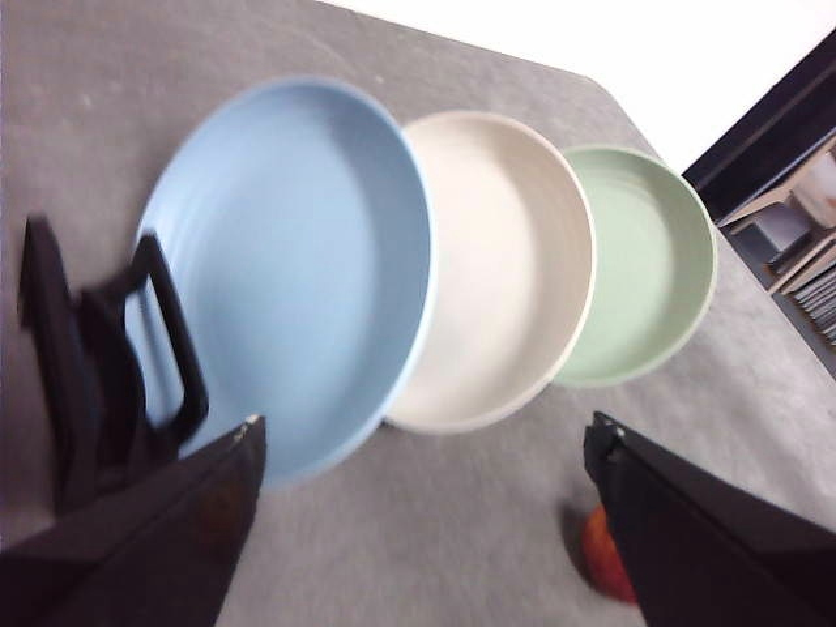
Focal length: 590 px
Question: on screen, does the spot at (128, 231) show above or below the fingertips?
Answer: The spot at (128, 231) appears above the fingertips in the 2D image.

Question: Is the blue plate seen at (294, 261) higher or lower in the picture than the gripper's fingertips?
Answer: The blue plate seen at (294, 261) is higher in the picture.

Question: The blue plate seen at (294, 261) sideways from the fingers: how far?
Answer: That's 7.2 centimeters to the left.

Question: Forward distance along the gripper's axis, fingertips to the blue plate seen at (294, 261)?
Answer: Around 19.6 centimeters forward.

